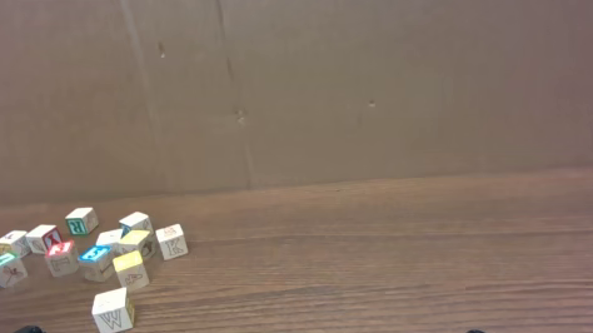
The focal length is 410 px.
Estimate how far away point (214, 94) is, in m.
0.609
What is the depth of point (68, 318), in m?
0.422
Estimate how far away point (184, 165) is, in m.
0.671
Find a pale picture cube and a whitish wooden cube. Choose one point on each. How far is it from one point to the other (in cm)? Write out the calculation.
Pale picture cube: pixel (83, 219), depth ≈ 58.6 cm
Whitish wooden cube: pixel (113, 309), depth ≈ 37.9 cm
Gap across the image ≈ 14.1 cm
Depth gap = 58.6 - 37.9 = 20.7 cm
Total distance = √(gap across the image² + depth gap²) = √(14.1² + 20.7²) = 25.0 cm
